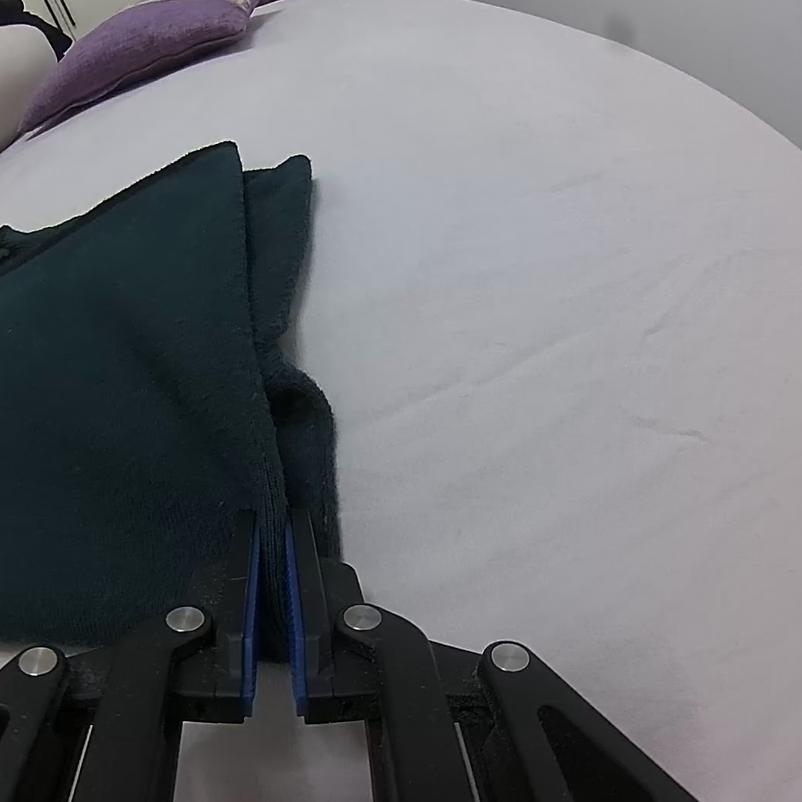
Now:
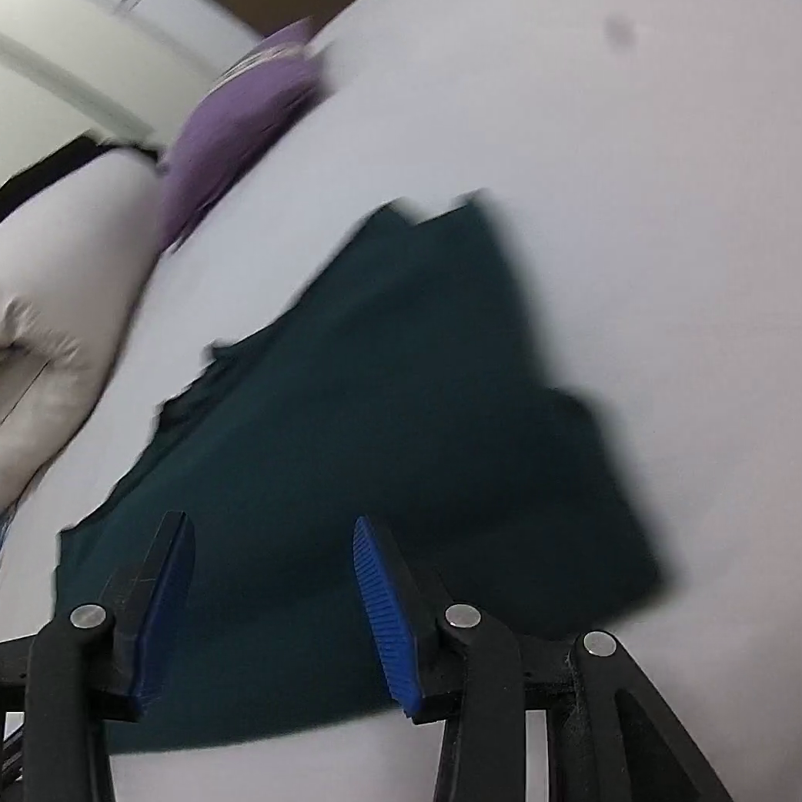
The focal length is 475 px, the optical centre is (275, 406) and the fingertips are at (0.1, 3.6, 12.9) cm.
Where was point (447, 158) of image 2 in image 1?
[305, 123]
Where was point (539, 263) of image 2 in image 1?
[331, 241]
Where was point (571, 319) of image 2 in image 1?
[334, 304]
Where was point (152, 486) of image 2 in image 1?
out of view
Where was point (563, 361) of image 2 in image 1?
[306, 345]
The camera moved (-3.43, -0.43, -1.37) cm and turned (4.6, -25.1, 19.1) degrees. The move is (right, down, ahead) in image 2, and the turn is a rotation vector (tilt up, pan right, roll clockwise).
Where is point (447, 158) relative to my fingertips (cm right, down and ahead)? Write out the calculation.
Same point in image 1: (305, 123)
Lens distortion: too large to triangulate
Depth ~ 25.7 cm
Right of the camera ~ 10.9 cm
Down from the camera ~ -15.6 cm
From the fingertips = (right, down, depth) - fingertips = (10.9, -15.6, 25.7) - (0.1, 3.6, 12.9) = (10.8, -19.2, 12.8) cm
Would closing now pinch that exact spot? no
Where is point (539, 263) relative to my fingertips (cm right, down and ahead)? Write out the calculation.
Same point in image 1: (331, 241)
Lens distortion: too large to triangulate
Depth ~ 18.1 cm
Right of the camera ~ 11.7 cm
Down from the camera ~ -6.3 cm
From the fingertips = (right, down, depth) - fingertips = (11.7, -6.3, 18.1) - (0.1, 3.6, 12.9) = (11.6, -9.9, 5.2) cm
Would closing now pinch that exact spot? no
